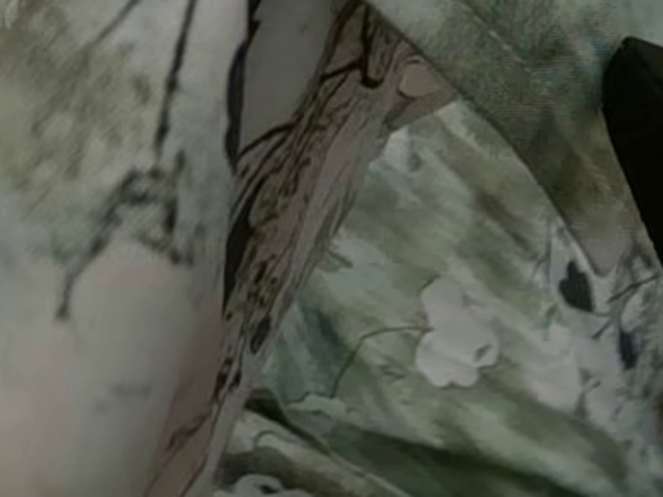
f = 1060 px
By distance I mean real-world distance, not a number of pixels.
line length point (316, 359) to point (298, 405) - 0.9 inches
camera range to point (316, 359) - 18.3 inches
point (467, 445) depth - 18.8 inches
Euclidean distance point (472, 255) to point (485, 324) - 1.3 inches
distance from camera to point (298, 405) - 18.0 inches
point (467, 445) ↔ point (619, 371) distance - 3.5 inches
